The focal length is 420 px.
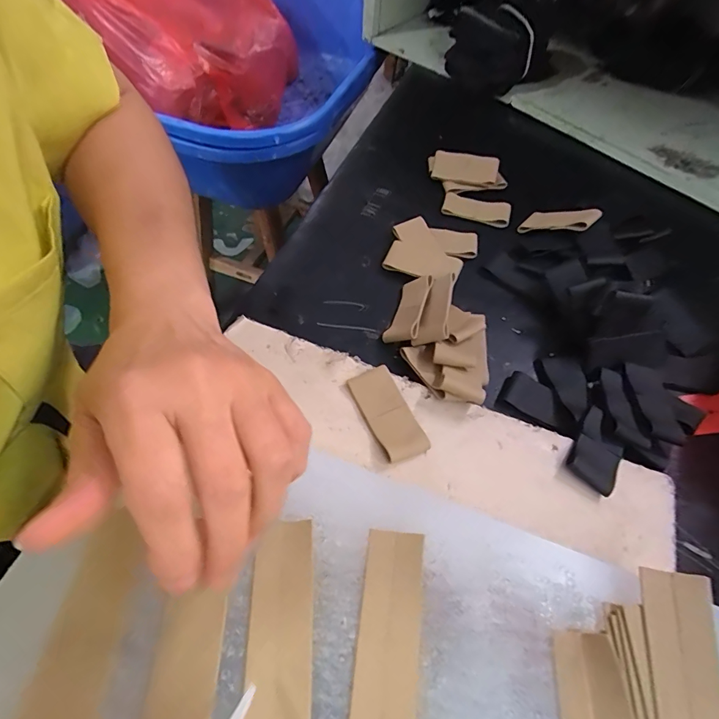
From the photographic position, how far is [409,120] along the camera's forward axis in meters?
0.480

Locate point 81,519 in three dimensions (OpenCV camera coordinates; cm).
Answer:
(-9.0, 5.2, 13.5)

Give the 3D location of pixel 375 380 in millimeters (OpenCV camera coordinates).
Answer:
(10, 13, 267)

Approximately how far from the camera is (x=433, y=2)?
22.84 inches

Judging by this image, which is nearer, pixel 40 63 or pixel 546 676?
pixel 546 676

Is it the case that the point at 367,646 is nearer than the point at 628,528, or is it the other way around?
the point at 367,646

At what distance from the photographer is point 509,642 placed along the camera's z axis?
0.187 metres

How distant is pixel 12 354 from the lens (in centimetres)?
21.6

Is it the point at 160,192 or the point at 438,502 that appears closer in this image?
the point at 438,502

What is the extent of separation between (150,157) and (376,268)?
18.1 cm

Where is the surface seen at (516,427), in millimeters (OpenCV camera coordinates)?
(100, 43, 265)

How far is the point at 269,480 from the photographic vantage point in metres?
0.158

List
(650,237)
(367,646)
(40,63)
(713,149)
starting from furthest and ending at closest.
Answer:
(713,149), (650,237), (40,63), (367,646)

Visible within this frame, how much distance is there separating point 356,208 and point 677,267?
30.2 centimetres

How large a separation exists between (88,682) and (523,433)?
247 millimetres

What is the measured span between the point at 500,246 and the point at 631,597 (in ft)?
0.905

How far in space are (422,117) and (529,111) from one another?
0.131m

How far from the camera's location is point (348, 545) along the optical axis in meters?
0.202

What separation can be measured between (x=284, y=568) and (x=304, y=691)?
0.153 feet

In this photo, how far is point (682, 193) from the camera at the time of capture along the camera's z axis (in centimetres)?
44.4

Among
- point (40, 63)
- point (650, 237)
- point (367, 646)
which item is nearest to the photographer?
point (367, 646)

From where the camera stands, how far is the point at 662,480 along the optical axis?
256 mm

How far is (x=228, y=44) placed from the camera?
24.88 inches
